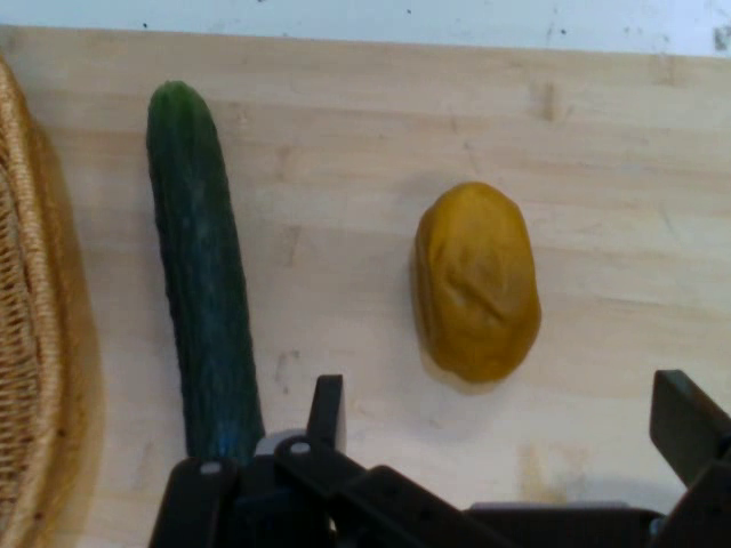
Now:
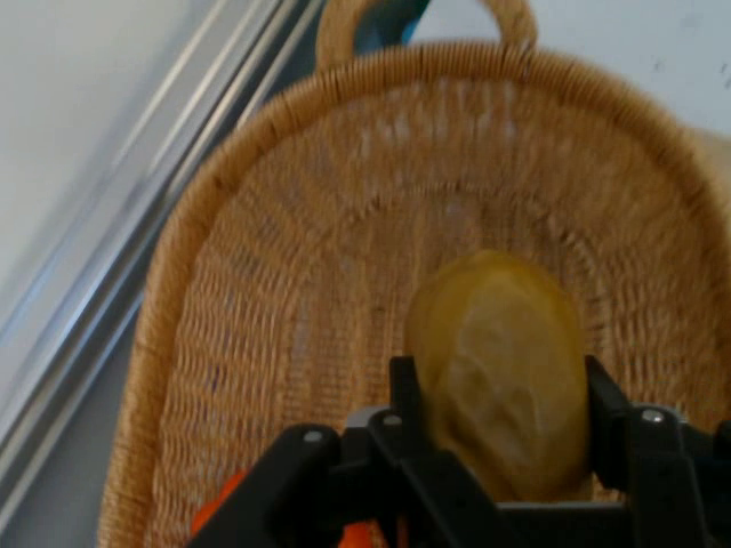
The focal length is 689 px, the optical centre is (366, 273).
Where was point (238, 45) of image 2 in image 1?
out of view
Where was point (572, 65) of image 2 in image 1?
out of view
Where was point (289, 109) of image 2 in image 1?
out of view
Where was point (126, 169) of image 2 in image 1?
out of view
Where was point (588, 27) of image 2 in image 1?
out of view
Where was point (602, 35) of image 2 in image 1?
out of view
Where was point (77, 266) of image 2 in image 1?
out of view
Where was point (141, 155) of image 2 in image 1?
out of view
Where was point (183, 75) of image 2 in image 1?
out of view
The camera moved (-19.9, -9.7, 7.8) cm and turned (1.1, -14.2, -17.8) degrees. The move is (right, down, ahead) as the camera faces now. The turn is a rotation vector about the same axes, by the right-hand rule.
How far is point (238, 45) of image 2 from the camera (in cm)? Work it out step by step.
Match in image 1: out of view, so can't triangulate
Depth by eye ≈ 52.3 cm
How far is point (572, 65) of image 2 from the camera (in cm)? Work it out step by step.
Match in image 1: out of view, so can't triangulate
Depth by eye ≈ 32.6 cm
